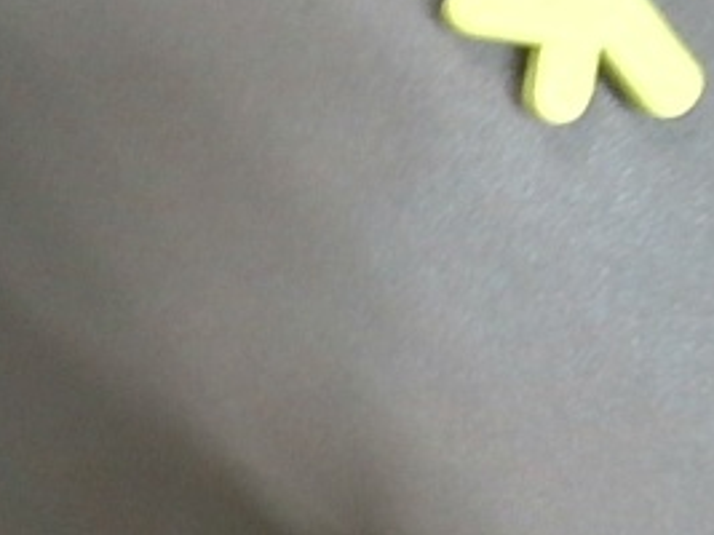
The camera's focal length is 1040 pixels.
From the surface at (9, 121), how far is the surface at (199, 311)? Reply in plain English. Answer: The direct distance between the surface at (9, 121) and the surface at (199, 311) works out to 3.7 cm.
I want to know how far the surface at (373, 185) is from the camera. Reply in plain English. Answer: The image puts the surface at (373, 185) at a depth of 14.9 cm.
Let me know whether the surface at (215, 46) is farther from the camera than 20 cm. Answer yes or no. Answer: No
